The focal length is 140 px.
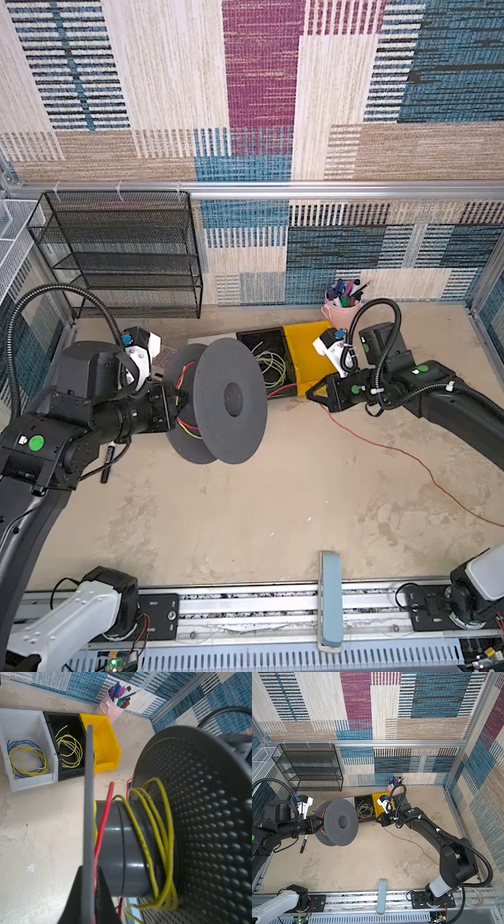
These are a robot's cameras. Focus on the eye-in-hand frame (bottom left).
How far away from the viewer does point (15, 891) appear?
274 millimetres

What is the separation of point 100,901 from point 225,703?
871 millimetres

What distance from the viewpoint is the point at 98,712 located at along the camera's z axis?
21.31 inches

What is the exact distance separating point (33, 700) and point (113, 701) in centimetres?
27.9

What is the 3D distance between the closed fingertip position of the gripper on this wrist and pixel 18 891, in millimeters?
324

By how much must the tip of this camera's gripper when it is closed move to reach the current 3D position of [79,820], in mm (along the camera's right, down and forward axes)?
(-122, 17, 327)

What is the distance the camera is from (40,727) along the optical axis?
13.58 inches

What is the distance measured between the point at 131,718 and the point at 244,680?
0.433 metres

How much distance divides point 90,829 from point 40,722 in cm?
41.0

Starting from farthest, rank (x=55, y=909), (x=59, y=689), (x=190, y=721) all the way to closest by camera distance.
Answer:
1. (x=190, y=721)
2. (x=59, y=689)
3. (x=55, y=909)

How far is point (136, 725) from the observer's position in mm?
775

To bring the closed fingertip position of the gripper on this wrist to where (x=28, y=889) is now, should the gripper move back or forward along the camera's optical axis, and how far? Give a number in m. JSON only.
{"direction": "forward", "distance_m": 0.199}

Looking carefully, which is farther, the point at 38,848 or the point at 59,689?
the point at 59,689

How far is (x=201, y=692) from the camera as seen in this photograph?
75.9cm

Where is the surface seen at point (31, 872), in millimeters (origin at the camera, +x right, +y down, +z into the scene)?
(-227, 171, 302)

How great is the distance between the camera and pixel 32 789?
1.132 feet

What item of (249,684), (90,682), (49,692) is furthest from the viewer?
(249,684)

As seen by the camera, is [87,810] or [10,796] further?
[10,796]

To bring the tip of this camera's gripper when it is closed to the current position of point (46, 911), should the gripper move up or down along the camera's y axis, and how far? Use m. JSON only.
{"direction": "down", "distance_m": 0.205}

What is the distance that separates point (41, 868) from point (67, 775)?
24.2 centimetres

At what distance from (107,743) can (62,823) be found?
12.87 inches

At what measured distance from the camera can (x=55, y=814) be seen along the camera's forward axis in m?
0.372

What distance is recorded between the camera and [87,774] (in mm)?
64

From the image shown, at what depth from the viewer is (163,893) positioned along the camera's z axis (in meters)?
0.118

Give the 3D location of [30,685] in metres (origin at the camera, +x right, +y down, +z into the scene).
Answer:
(-0.335, -0.373, 0.423)

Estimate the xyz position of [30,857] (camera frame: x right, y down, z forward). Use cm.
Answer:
(-23.5, 13.9, 30.7)

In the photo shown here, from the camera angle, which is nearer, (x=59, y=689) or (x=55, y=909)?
(x=55, y=909)
